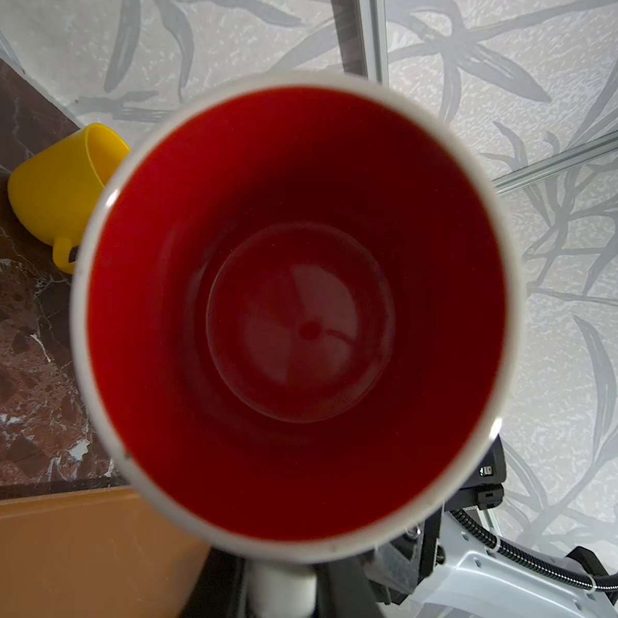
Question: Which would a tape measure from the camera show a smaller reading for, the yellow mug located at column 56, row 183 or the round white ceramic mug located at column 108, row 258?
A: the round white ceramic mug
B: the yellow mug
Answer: A

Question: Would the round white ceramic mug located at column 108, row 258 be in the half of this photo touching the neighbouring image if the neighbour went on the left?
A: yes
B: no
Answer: A

